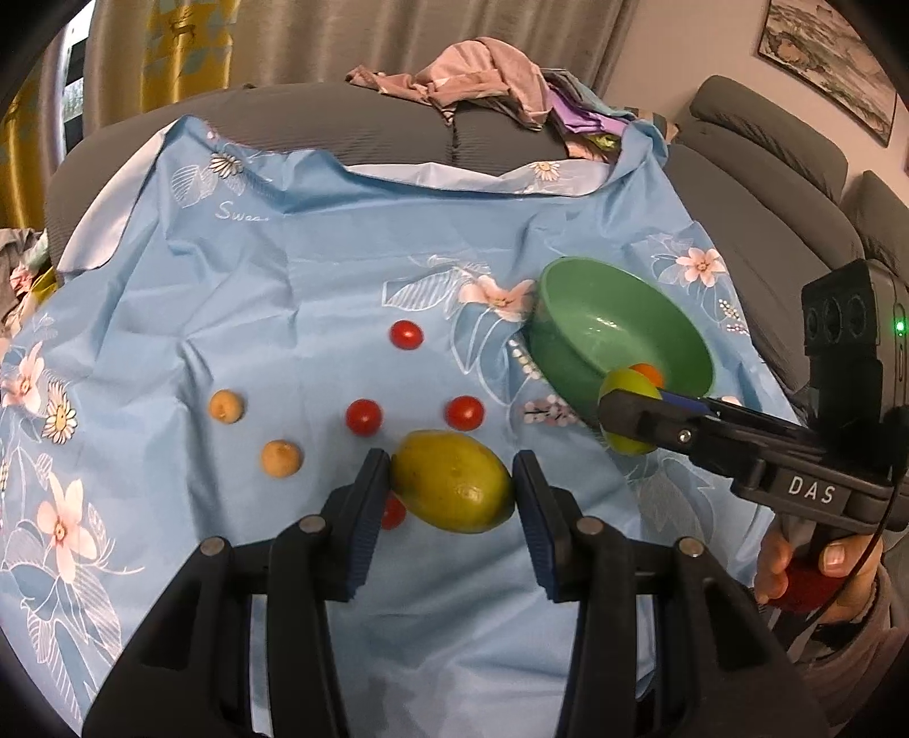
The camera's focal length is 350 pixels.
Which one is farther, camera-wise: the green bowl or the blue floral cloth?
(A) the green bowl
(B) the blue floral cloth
A
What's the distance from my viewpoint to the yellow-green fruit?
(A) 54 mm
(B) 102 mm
B
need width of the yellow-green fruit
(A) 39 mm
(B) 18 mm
A
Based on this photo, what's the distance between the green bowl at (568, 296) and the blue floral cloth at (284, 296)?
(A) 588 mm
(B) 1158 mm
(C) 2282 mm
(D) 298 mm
D
